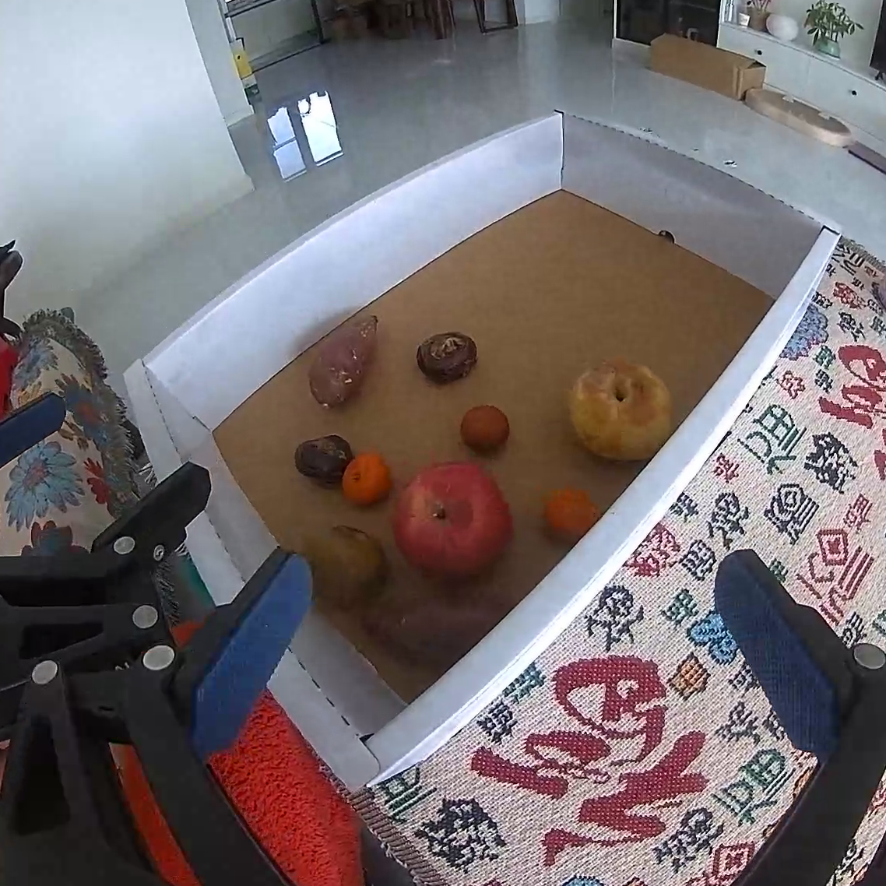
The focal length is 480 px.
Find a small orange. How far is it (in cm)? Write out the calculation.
Pixel: (367, 478)
Edges: (366, 452), (366, 504)
Apparent span = 504 - 452 = 52 px
Real span ≈ 3.3 cm
Distance from the camera = focal length · real span / apparent span = 480 · 3.3 / 52 = 30.5 cm
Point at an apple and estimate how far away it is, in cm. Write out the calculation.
Pixel: (453, 517)
Edges: (392, 520), (511, 520)
Apparent span = 511 - 392 = 119 px
Real span ≈ 6.4 cm
Distance from the camera = focal length · real span / apparent span = 480 · 6.4 / 119 = 25.8 cm
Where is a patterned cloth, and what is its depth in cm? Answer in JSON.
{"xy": [634, 763], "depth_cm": 21.0}
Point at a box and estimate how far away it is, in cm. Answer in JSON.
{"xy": [729, 74], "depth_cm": 187.6}
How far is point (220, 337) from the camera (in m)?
0.309
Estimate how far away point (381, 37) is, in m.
3.267
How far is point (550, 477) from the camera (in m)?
0.311
